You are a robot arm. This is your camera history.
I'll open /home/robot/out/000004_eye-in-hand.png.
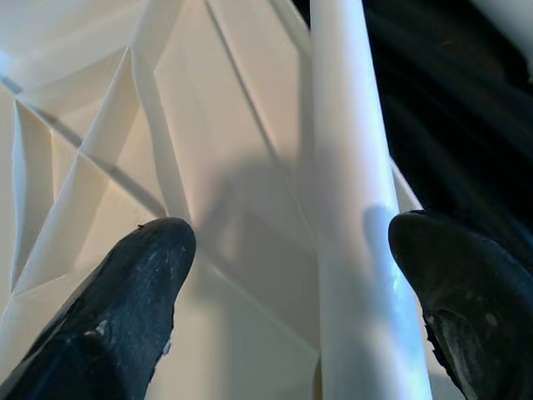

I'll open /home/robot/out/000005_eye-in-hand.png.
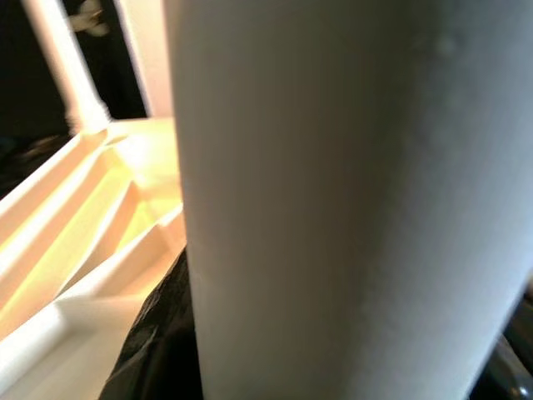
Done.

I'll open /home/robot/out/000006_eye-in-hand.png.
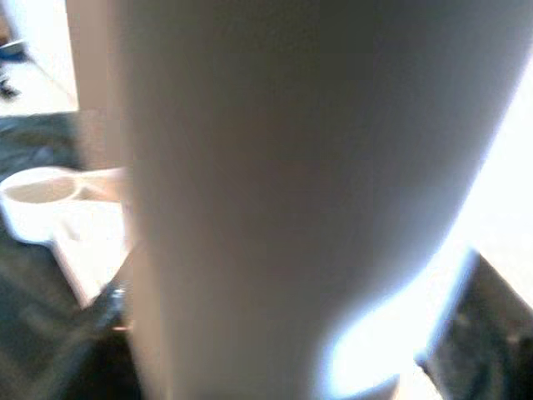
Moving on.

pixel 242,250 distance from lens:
5 cm
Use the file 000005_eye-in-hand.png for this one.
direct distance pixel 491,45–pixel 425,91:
1 cm
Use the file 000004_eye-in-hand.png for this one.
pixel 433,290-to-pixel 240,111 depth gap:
15 cm
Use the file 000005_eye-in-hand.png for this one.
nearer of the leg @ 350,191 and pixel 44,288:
the leg @ 350,191
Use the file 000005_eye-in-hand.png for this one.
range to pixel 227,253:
6 cm
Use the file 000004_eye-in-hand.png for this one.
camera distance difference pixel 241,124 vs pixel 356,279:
11 cm
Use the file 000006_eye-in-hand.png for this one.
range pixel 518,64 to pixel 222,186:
5 cm
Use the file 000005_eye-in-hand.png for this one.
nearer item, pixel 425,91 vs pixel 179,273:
pixel 425,91
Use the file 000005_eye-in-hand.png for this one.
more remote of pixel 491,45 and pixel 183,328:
pixel 183,328
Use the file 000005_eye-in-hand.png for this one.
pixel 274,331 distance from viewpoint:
6 cm
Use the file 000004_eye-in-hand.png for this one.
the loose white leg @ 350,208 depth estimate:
13 cm
